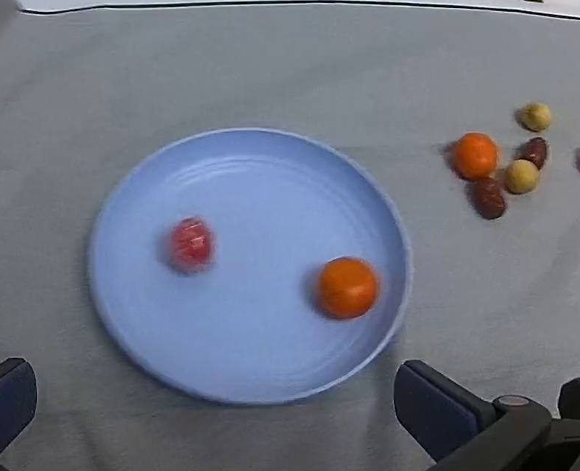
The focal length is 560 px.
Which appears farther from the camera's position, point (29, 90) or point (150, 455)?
point (29, 90)

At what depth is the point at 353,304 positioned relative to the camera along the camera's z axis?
0.322m

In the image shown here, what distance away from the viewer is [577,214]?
0.402 meters

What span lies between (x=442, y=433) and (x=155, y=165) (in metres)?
0.294

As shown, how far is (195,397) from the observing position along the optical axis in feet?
0.965

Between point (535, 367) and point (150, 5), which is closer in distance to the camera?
point (535, 367)

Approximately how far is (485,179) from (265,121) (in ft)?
0.576

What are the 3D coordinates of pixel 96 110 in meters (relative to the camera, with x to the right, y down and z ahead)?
(-0.153, -0.101, 0.413)

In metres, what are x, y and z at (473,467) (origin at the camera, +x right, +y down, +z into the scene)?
(0.029, 0.035, 0.076)

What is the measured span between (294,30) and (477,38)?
0.189 metres

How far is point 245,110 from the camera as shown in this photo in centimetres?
42.9

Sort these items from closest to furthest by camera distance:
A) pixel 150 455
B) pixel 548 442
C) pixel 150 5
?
pixel 548 442, pixel 150 455, pixel 150 5

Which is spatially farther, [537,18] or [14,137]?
[537,18]

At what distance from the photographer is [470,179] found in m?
0.410

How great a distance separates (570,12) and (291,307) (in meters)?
0.512

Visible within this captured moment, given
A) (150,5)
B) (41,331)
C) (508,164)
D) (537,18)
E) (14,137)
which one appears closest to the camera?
(41,331)

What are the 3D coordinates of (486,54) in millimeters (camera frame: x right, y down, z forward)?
(198, -175, 499)

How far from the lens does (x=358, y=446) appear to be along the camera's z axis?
0.294 meters

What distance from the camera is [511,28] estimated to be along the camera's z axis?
20.84 inches

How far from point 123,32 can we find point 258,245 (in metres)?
0.258

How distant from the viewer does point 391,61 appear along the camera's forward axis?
47.8 cm

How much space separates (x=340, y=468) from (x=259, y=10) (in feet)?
1.360

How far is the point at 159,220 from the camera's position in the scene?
1.162ft
